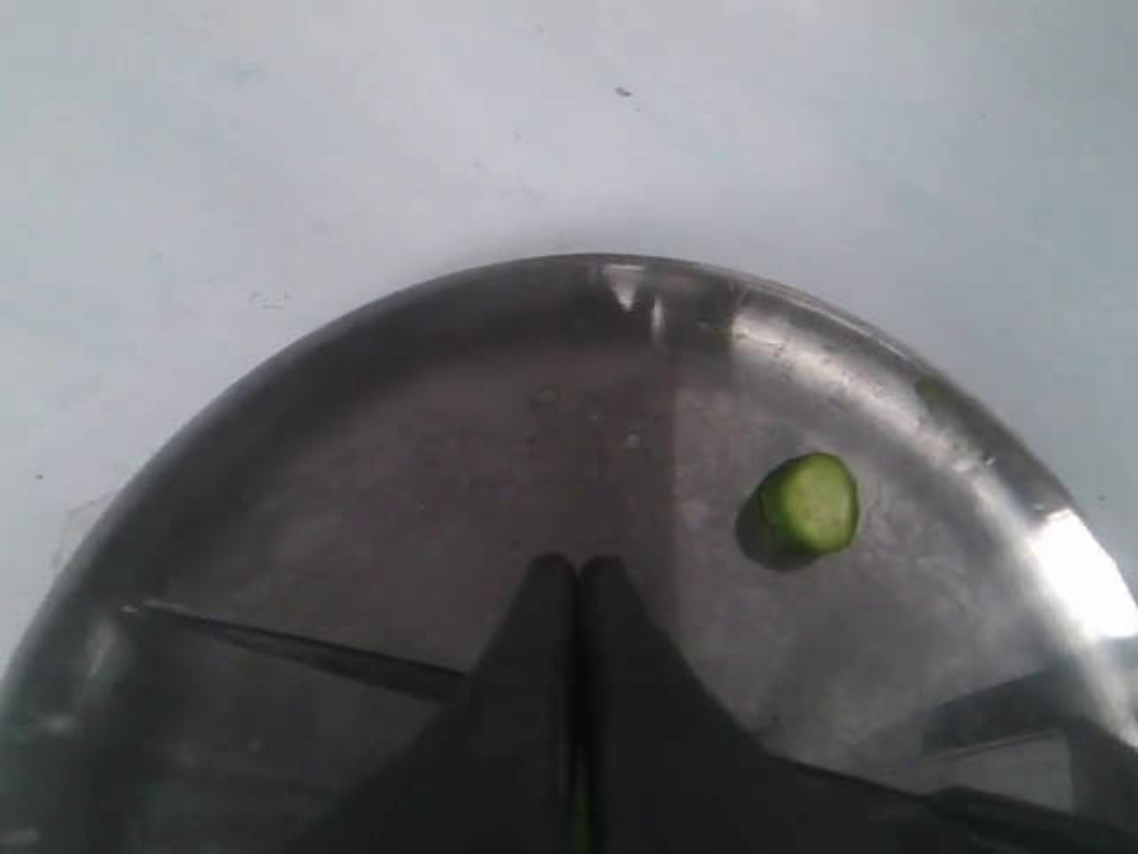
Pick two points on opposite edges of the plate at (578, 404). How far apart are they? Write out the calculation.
Actual size ~ 23.8 cm
Opposite edges: (69, 564), (1086, 530)
Size in the image = sqrt((1086 - 69)**2 + (564 - 530)**2) = 1018 px
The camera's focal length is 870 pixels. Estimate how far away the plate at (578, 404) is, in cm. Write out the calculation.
Depth = focal length * actual size / size in the image = 870 * 23.8 / 1018 = 20.3 cm
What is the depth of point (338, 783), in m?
0.176
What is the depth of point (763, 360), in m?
0.227
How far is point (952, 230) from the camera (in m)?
0.275
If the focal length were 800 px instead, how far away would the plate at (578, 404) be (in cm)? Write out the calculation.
Depth = focal length * actual size / size in the image = 800 * 23.8 / 1018 = 18.7 cm
